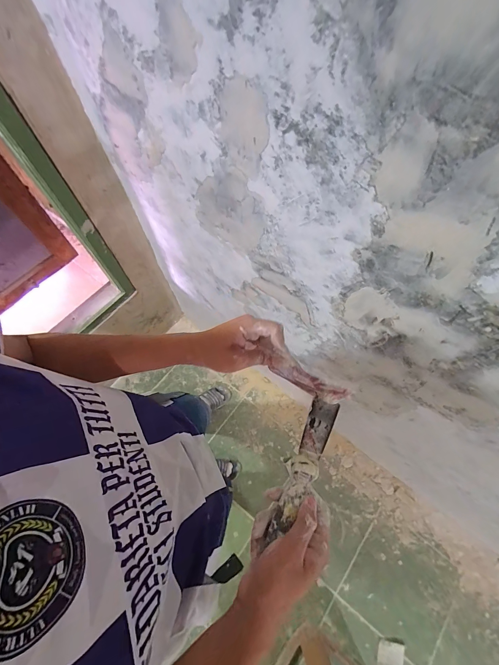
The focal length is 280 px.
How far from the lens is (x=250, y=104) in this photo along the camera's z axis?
389mm

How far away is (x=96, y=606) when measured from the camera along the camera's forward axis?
18.1 centimetres

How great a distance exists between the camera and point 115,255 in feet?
3.211

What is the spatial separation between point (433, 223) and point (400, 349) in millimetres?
301

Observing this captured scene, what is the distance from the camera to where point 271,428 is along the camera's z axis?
4.648 ft

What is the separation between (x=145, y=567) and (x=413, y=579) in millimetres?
1533

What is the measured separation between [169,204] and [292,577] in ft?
2.625

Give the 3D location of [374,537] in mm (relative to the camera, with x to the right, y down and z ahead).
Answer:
(572, 936, 1286)

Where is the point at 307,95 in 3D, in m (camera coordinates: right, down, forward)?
(0.068, -0.278, 0.330)

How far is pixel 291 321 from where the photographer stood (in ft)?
2.692

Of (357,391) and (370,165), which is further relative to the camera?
(357,391)

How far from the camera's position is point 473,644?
115.2 cm

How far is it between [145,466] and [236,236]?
1.705ft

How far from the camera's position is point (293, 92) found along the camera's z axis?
0.340m

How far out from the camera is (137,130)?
597 millimetres

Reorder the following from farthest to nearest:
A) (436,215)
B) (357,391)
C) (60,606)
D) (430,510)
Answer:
(430,510), (357,391), (436,215), (60,606)

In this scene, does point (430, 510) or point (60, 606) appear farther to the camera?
point (430, 510)

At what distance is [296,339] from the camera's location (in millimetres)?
880

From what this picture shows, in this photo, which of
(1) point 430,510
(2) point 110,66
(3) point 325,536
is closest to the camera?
(3) point 325,536

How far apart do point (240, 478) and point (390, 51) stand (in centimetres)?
145.2

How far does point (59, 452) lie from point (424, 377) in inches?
25.79

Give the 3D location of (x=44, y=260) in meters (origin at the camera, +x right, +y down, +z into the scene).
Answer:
(-0.786, -0.278, 1.083)
